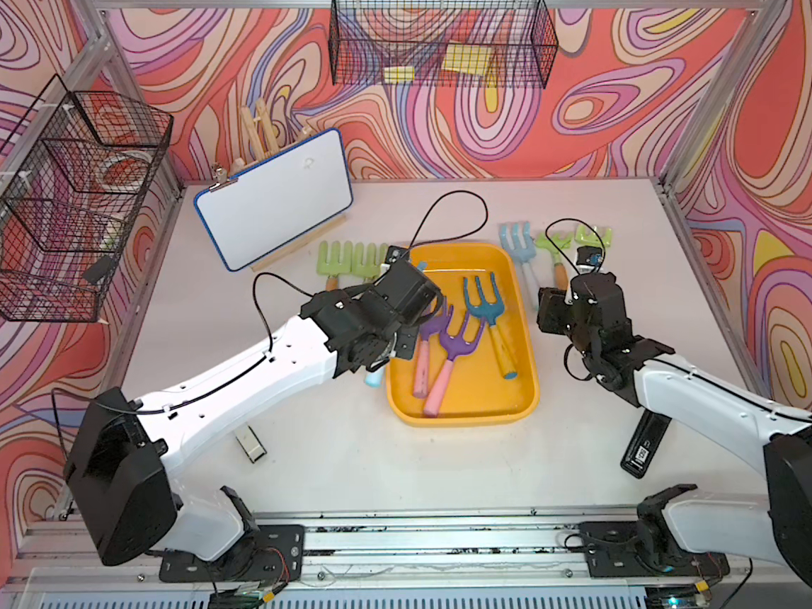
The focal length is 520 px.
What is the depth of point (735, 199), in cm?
103.1
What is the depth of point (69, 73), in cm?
87.2
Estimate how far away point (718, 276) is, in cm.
110.1
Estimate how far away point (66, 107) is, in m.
0.814
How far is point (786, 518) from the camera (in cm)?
44.1
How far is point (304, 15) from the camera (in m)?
0.968
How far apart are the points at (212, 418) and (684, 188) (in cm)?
117.2
